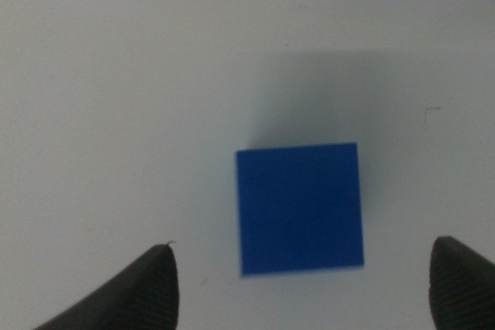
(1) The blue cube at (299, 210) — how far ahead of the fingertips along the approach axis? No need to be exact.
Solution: Around 51 millimeters.
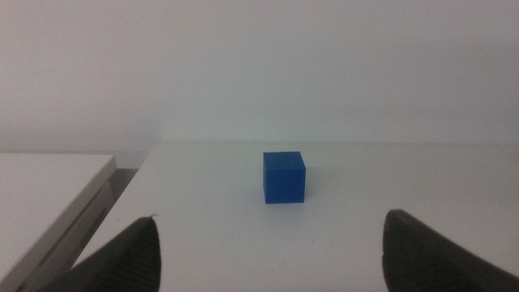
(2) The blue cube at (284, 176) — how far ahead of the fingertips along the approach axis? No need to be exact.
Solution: Around 301 millimeters.
